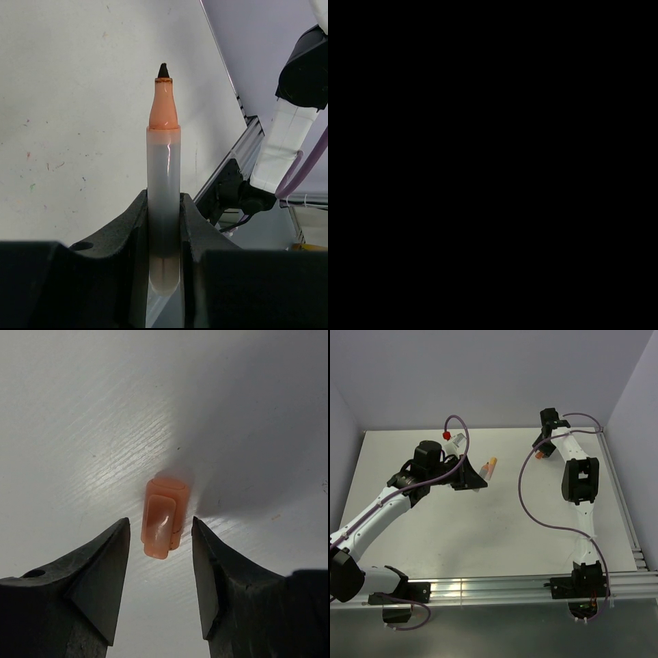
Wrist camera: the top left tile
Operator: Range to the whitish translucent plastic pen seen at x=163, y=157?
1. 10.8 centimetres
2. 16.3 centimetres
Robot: 1
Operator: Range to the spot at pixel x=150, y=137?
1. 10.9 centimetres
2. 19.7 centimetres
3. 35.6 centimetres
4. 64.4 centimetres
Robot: 1
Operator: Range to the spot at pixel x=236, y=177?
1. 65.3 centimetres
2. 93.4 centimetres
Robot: 1
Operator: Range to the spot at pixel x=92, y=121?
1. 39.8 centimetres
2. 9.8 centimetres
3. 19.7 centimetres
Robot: 1
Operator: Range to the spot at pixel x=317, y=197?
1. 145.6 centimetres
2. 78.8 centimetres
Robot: 2
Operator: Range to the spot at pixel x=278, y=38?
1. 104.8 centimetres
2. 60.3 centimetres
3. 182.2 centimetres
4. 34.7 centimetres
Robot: 2
